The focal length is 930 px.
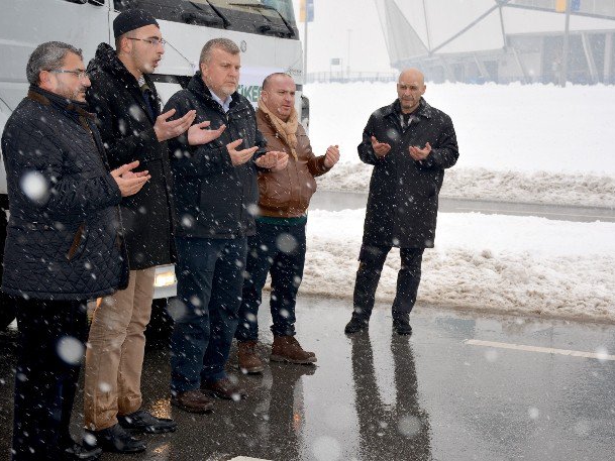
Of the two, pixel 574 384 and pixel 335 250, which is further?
pixel 335 250

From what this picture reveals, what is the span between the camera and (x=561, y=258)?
29.5 ft

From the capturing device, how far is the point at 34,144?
3734 millimetres

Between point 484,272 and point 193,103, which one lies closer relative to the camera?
point 193,103

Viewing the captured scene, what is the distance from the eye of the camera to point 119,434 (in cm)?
441

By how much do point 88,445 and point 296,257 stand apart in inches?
83.5

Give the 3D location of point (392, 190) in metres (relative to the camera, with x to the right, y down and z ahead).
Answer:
(0.64, -0.30, 6.99)

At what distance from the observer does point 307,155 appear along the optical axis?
19.9 ft

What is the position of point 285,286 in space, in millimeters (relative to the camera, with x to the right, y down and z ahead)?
(-146, 373, 6141)

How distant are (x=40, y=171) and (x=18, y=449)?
117cm

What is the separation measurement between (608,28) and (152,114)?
78.7 metres

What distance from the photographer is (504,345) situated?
652cm

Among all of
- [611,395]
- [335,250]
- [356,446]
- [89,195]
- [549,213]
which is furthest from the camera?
[549,213]

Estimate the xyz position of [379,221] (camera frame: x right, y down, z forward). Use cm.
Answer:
(54, -7, 705)

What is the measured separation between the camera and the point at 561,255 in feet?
29.9

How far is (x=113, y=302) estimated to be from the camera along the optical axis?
4387mm

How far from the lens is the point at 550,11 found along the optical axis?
250 feet

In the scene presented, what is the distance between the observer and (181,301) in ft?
16.5

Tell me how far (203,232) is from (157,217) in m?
0.53

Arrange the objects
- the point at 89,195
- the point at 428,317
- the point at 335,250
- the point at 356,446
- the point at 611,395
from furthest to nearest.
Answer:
the point at 335,250
the point at 428,317
the point at 611,395
the point at 356,446
the point at 89,195

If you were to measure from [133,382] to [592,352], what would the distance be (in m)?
3.24

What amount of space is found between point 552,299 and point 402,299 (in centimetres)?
151

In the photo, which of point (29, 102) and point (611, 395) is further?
point (611, 395)
